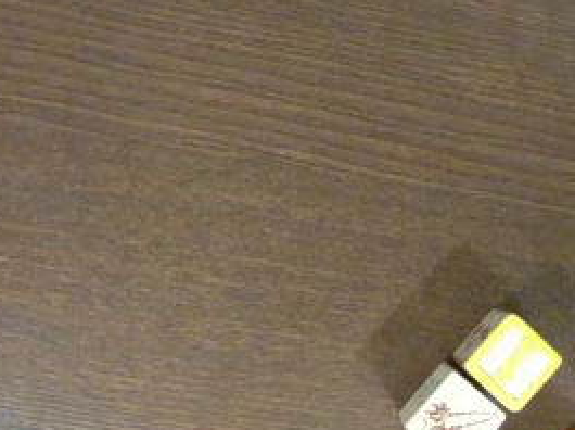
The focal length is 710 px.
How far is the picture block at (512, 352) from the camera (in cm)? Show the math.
Physical size ≈ 3.1 cm
Edges: (481, 387), (532, 331)
Size in the image = √((532 - 481)² + (387 - 331)²) = 76 px
Depth = focal length × physical size / size in the image = 710 × 3.1 / 76 = 29.0 cm
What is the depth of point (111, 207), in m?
0.305
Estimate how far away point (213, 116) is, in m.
0.309
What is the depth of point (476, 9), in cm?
31.8
